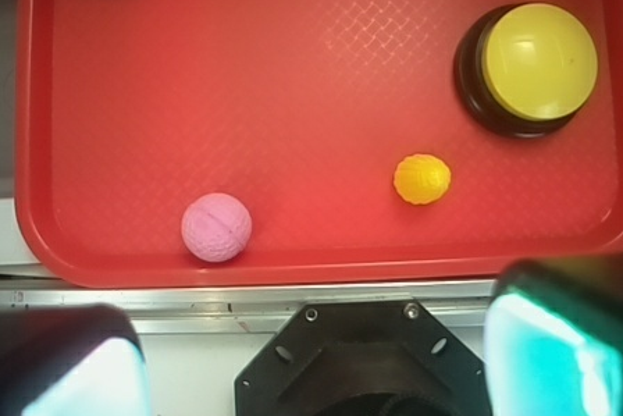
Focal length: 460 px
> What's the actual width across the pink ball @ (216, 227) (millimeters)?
The pink ball @ (216, 227): about 40 mm.
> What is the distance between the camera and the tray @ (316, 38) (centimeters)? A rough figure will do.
Looks like 30 cm.
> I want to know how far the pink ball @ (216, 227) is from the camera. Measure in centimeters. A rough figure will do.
It's roughly 26 cm from the lens.
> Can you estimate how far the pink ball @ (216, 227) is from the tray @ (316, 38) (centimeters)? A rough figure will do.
Looks like 14 cm.
